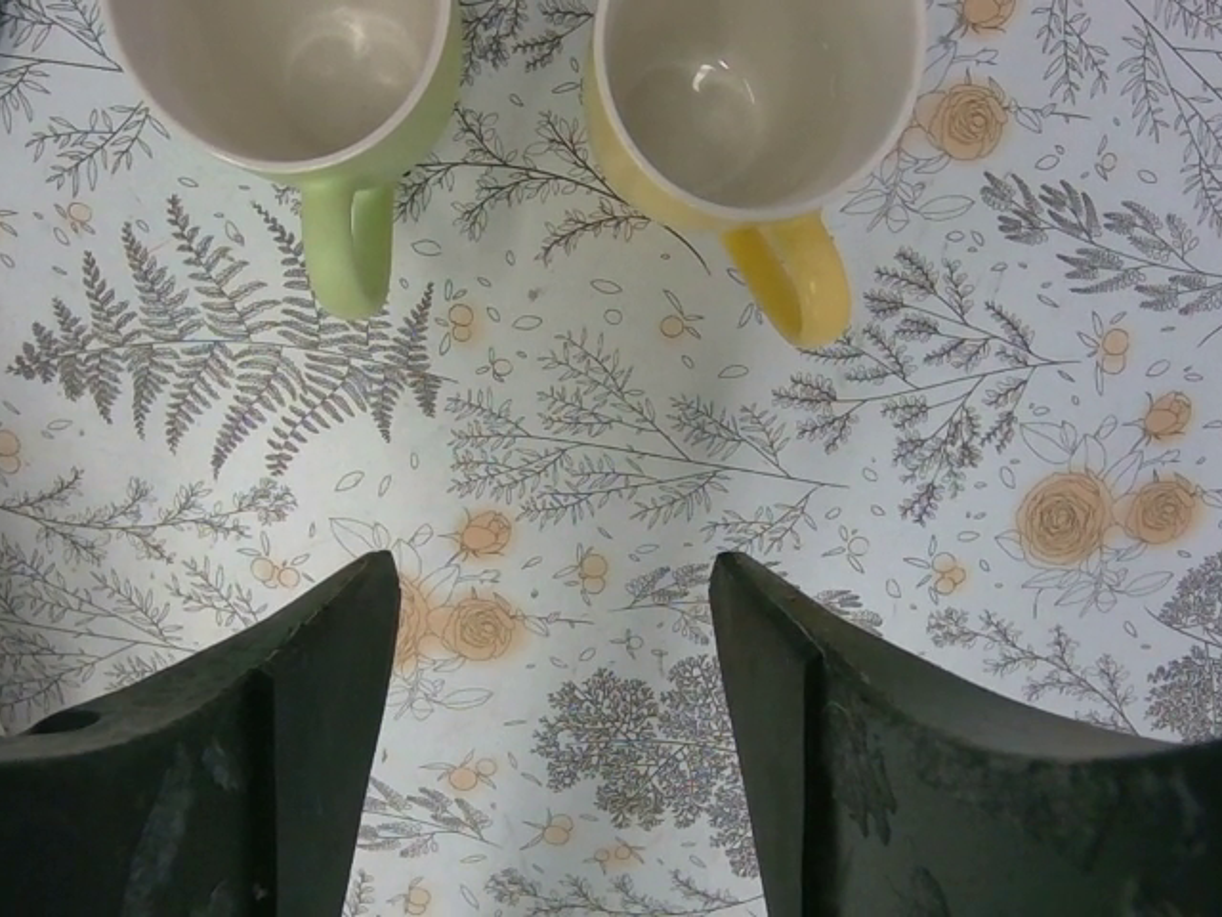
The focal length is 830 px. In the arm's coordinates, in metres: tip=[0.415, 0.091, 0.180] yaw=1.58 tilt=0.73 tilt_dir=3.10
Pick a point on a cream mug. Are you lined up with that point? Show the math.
Cream mug: at (749, 94)
Going straight down, the gripper lands at: (539, 449)
Gap right in the picture ≈ 0.076 m
Gap up in the picture ≈ 0.127 m
Picture right, in the arm's axes = (cos(yaw), sin(yaw)) = (cos(1.58), sin(1.58)) = (-0.009, 1.000)
Picture up, in the arm's axes = (-sin(yaw), cos(yaw)) = (-1.000, -0.009)
Move = gap right * picture right + gap up * picture up = 0.076 * (-0.009, 1.000) + 0.127 * (-1.000, -0.009) = (-0.128, 0.075) m
Target = tip + move = (0.415, 0.091) + (-0.128, 0.075) = (0.287, 0.166) m
Distance to move = sqrt((-0.128)^2 + 0.075^2) = 0.148 m
Lined up (within 0.02 m)? 0.148 >= 0.02, so no
